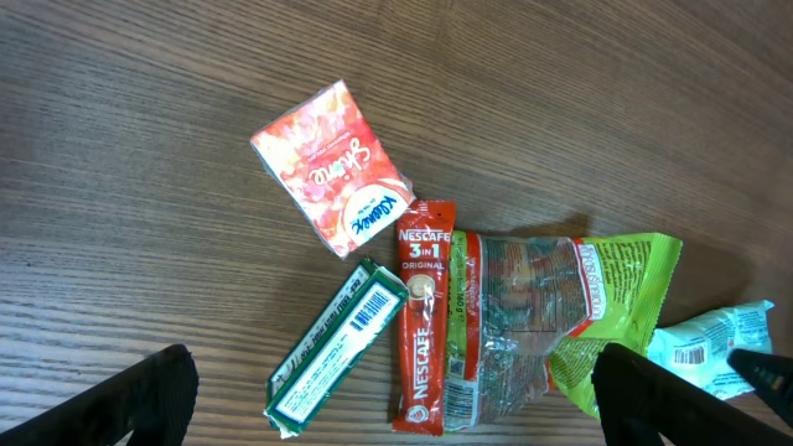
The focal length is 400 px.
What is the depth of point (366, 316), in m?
0.211
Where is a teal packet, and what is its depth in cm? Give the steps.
Position in the image: (367, 302)
Edges: (271, 423), (390, 272)
Size in the image = √((390 − 271)² + (423 − 272)²) = 192 px
Actual size ≈ 10.0 cm
Distance = focal length × actual size ÷ size in the image = 400 × 10.0 ÷ 192 = 20.8 cm
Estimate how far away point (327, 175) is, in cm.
19.2
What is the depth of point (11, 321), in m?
0.187
